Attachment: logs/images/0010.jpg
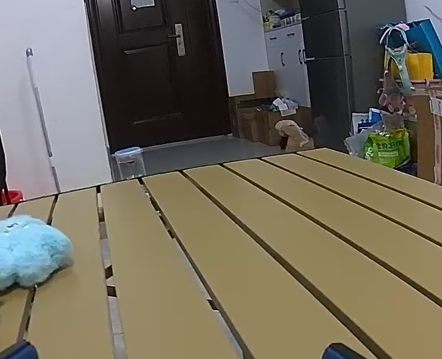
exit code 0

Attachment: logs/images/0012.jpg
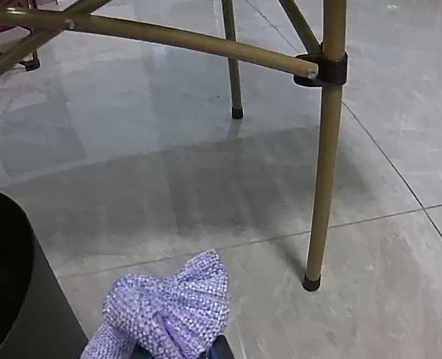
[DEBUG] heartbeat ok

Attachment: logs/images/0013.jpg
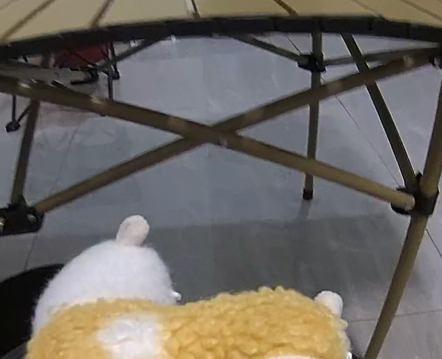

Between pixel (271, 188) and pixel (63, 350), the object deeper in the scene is pixel (271, 188).
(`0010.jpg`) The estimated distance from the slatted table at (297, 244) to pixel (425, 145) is 1.8 meters.
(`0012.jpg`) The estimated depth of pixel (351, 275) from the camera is 0.6 meters.
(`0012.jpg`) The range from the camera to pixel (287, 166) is 0.7 meters.
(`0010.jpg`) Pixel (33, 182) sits 1.6 meters from the camera.
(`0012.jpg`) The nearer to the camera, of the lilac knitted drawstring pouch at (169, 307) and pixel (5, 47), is the lilac knitted drawstring pouch at (169, 307).
